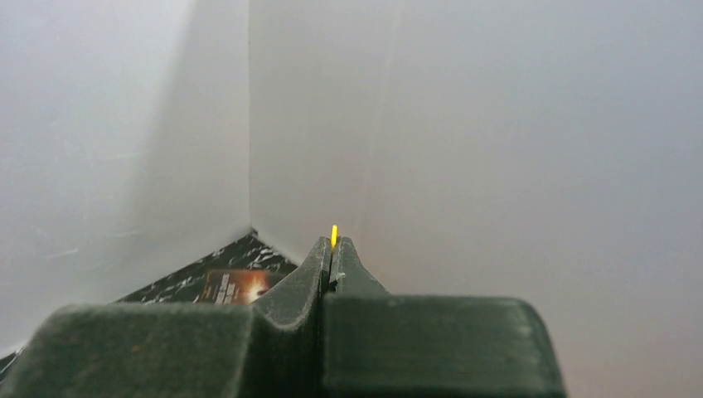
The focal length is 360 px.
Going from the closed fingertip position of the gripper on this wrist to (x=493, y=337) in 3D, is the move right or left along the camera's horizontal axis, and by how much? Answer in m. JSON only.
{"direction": "right", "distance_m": 0.020}

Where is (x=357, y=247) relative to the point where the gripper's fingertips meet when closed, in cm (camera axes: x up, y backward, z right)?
(-9.4, -74.8, 2.2)

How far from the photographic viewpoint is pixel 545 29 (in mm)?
527

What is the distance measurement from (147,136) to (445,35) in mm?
635

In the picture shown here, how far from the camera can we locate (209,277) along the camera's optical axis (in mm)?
907

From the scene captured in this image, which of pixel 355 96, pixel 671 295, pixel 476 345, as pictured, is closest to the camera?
pixel 476 345

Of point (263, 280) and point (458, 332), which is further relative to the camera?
point (263, 280)

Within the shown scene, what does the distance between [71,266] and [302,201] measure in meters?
0.525

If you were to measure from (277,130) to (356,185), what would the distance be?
0.268 m

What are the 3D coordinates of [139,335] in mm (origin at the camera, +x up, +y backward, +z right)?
(-12, -32, -19)

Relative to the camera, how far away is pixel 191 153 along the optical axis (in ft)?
2.860

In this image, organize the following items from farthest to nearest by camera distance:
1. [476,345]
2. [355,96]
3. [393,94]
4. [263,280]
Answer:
[263,280] > [355,96] > [393,94] > [476,345]

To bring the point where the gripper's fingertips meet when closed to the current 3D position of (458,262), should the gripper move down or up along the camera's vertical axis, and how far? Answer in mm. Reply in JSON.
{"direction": "down", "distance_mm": 106}

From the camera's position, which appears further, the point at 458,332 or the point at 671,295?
the point at 671,295

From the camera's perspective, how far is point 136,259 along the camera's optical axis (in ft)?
2.846

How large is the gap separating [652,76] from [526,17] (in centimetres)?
18.7

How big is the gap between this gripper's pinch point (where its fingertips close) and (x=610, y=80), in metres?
0.547

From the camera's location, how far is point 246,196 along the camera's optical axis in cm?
107.7

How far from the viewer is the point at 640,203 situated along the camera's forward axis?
52.6 cm

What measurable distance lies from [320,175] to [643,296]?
669mm

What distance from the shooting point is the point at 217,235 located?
1.050 m

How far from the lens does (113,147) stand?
0.720 metres

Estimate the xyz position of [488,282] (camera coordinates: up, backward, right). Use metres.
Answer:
(-0.159, -0.714, 0.272)

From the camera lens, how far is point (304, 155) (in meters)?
0.903

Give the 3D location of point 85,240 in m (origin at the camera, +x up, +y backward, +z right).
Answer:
(-0.079, -0.751, -0.563)

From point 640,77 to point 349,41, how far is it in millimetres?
493

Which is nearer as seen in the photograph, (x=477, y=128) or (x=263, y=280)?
(x=477, y=128)
